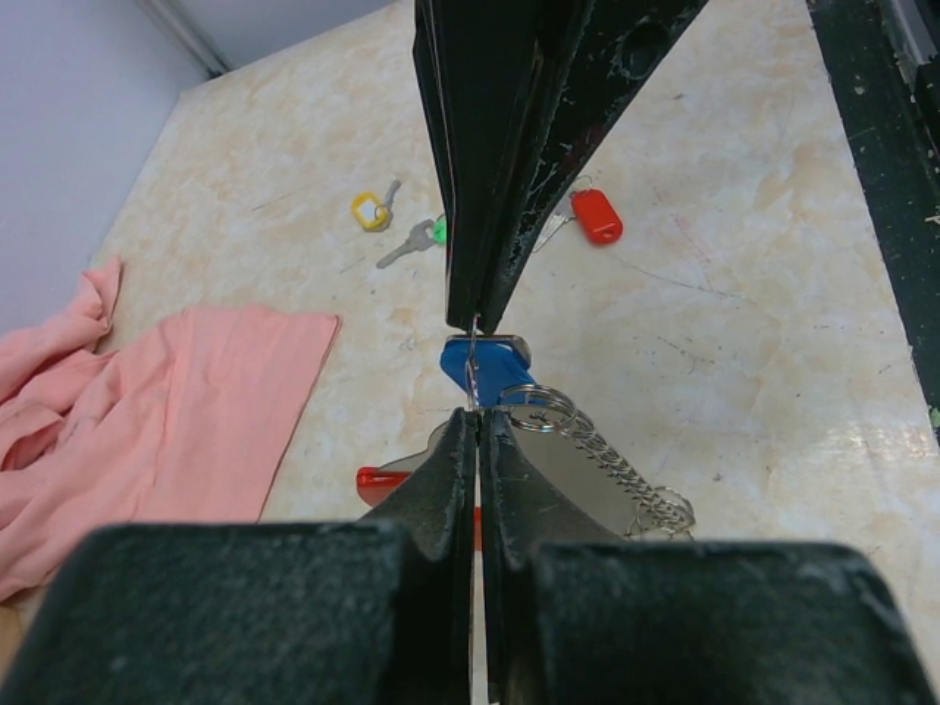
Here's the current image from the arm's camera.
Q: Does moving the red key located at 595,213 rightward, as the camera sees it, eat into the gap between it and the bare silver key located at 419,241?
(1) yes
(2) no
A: 2
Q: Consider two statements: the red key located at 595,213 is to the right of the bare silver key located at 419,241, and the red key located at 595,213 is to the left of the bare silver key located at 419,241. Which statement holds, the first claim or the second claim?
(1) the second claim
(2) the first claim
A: 2
